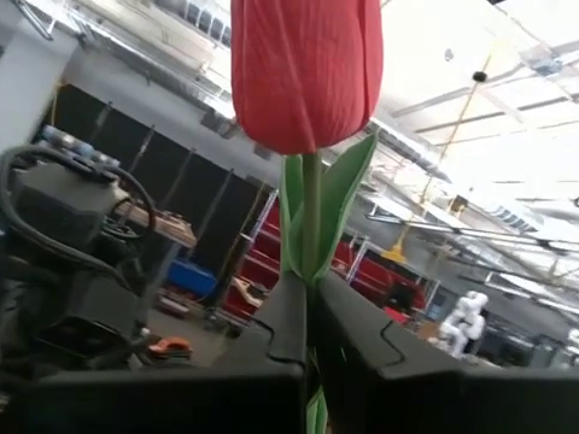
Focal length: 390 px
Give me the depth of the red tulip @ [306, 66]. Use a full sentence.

The red tulip @ [306, 66] lies at roughly 0.3 feet from the camera.

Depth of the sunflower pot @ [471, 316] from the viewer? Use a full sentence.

The camera can't see the sunflower pot from here.

